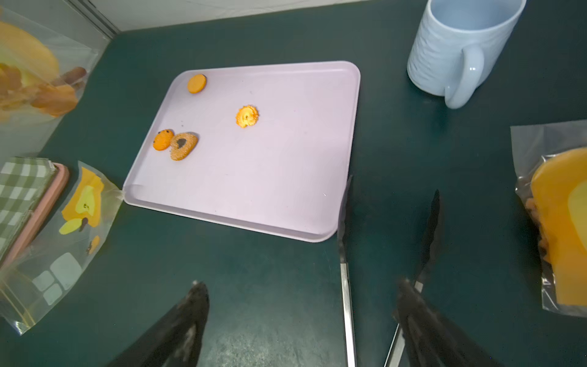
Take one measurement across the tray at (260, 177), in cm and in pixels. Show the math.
Real size ≈ 28.1 cm
Opposite edges: (226, 224), (258, 65)
Apparent size = √((258 - 226)² + (224 - 65)²) = 162 px
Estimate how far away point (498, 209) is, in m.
0.221
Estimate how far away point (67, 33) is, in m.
0.546
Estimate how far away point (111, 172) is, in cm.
39.8
